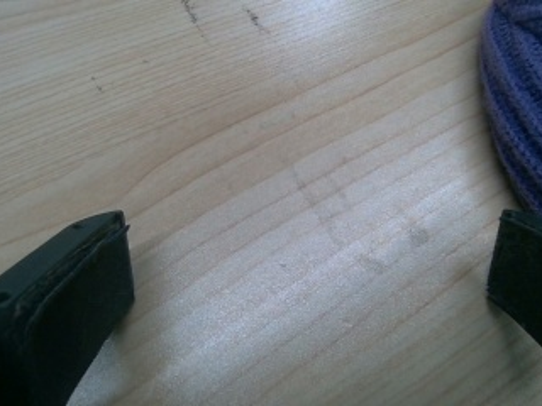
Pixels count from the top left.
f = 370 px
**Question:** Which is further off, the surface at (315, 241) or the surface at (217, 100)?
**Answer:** surface at (217, 100)

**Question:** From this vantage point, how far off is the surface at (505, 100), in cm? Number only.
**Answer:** 11.1

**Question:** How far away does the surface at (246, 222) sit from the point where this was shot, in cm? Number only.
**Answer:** 10.6

